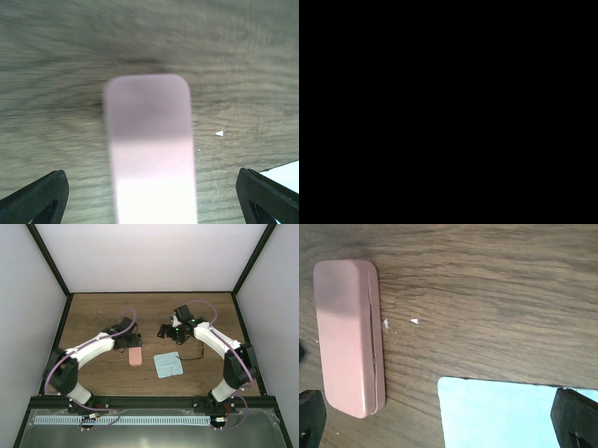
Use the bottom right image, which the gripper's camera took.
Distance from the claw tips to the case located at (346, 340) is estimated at 176 mm.
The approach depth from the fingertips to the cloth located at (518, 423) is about 74 mm.
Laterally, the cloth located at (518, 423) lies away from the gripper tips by 66 mm to the right.
